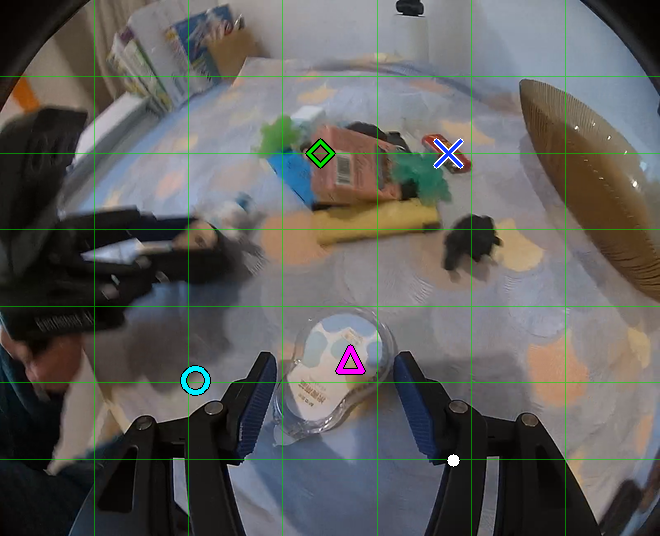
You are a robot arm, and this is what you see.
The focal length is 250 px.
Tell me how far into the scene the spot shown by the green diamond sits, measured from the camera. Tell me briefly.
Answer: Roughly 5.1 inches from the viewpoint.
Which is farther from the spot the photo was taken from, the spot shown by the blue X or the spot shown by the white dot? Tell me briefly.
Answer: Looks like the spot shown by the blue X.
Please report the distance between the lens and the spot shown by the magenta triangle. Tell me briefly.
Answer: About 4.3 inches.
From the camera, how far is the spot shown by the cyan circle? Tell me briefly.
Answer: About 5.2 inches.
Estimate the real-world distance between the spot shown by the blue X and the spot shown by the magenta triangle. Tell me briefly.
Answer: It comes to 7.0 inches.
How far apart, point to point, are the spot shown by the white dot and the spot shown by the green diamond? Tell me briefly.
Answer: The distance is about 5.9 inches.
